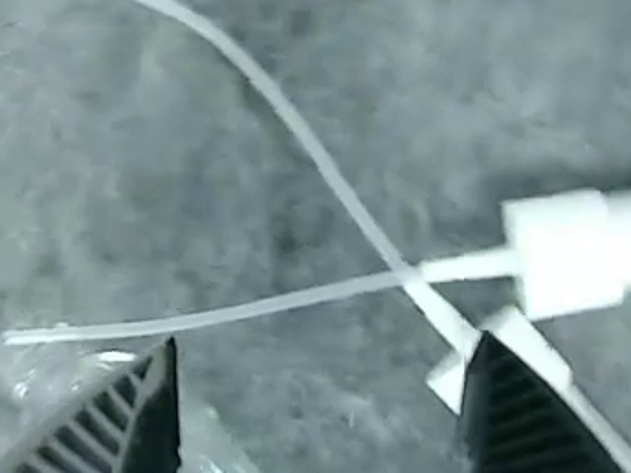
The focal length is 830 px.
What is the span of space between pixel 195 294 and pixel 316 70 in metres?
0.056

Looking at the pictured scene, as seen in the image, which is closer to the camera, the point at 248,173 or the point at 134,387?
the point at 134,387

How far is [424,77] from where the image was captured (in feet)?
0.554

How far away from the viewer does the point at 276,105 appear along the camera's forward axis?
0.176 meters

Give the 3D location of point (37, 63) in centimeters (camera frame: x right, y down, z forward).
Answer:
(-6.4, -4.0, 18.9)

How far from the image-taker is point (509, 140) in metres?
0.166

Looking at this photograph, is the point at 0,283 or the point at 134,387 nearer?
the point at 134,387

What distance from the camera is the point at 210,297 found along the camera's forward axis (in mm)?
184

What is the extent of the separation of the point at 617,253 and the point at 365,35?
65 mm

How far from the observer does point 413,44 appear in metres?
0.169

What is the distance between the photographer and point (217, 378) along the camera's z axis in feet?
0.610

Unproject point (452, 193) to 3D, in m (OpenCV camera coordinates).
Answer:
(0.027, -0.009, 0.170)

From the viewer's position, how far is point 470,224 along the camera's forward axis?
0.555ft

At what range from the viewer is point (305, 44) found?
0.174 metres

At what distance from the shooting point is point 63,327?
19.5 centimetres

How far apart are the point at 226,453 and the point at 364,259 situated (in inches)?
2.19

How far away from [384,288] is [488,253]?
0.073ft

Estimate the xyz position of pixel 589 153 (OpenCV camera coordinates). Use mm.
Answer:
(52, -16, 163)

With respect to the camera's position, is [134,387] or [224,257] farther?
[224,257]

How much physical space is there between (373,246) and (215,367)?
0.046 m

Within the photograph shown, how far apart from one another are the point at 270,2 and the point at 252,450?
0.321ft
